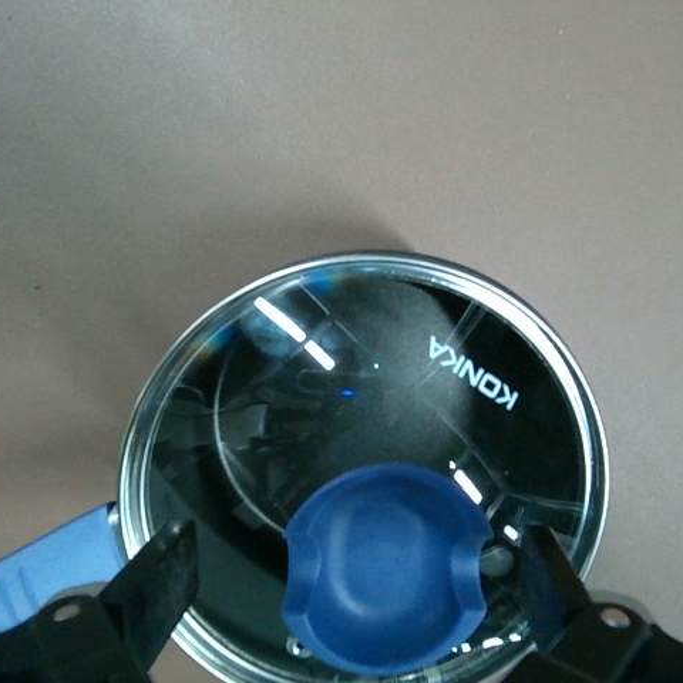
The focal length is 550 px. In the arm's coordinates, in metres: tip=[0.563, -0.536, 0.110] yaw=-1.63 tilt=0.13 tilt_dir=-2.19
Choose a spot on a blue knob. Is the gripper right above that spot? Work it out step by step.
Blue knob: at (387, 571)
Spot straight below the gripper: (359, 556)
Error right in the image ≈ 0.007 m
Error up in the image ≈ 0.001 m
Image right, in the arm's axes = (cos(yaw), sin(yaw)) = (cos(-1.63), sin(-1.63)) = (-0.059, -0.998)
Image up, in the arm's axes = (-sin(yaw), cos(yaw)) = (0.998, -0.059)
Move = error right · image right + error up · image up = 0.007 · (-0.059, -0.998) + 0.001 · (0.998, -0.059) = (0.001, -0.007) m
New position = tip + move = (0.563, -0.536) + (0.001, -0.007) = (0.564, -0.543) m
Length of the move = √(0.001² + (-0.007)²) = 0.007 m
Lined up (within 0.02 m)? 0.007 < 0.02, so yes
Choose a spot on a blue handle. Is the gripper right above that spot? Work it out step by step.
Blue handle: at (19, 586)
Spot straight below the gripper: (359, 556)
Error right in the image ≈ -0.116 m
Error up in the image ≈ -0.022 m
Image right, in the arm's axes = (cos(yaw), sin(yaw)) = (cos(-1.63), sin(-1.63)) = (-0.059, -0.998)
Image up, in the arm's axes = (-sin(yaw), cos(yaw)) = (0.998, -0.059)
Move = error right · image right + error up · image up = -0.116 · (-0.059, -0.998) + (-0.022) · (0.998, -0.059) = (-0.015, 0.117) m
New position = tip + move = (0.563, -0.536) + (-0.015, 0.117) = (0.548, -0.419) m
Length of the move = √((-0.015)² + 0.117²) = 0.118 m
Lined up (within 0.02 m)? 0.118 ≥ 0.02, so no
